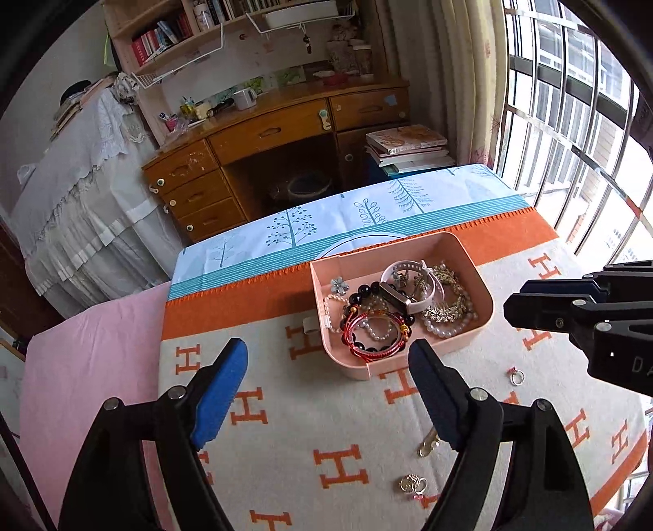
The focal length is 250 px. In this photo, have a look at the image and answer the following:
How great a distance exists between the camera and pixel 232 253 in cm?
40.4

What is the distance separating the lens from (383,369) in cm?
22.8

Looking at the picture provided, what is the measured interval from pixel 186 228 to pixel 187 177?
11.91 inches

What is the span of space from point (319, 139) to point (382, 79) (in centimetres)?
41.7

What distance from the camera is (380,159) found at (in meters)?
0.75

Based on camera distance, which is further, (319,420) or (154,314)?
(154,314)

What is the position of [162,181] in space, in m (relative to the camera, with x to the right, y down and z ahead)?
(-0.724, -0.423, 0.887)

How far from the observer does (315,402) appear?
0.24 meters

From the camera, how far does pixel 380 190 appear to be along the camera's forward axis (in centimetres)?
42.2

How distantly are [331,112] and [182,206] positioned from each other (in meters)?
0.79

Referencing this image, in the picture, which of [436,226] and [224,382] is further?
[436,226]

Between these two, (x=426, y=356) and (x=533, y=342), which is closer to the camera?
(x=426, y=356)

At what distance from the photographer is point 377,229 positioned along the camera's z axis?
364 mm

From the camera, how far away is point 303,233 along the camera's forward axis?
0.39 metres

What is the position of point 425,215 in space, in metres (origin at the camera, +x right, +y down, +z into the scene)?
(0.157, -0.096, 0.361)

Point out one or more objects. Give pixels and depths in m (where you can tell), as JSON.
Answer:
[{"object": "pink tray", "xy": [487, 304], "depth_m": 0.219}, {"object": "gold earring", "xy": [413, 483], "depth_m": 0.164}, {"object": "gold clip", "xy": [427, 446], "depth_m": 0.184}, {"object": "bed blanket", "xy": [335, 433], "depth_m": 0.214}, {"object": "small ring", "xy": [516, 376]}]

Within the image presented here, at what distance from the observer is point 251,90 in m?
0.81

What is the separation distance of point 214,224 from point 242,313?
3.220 ft
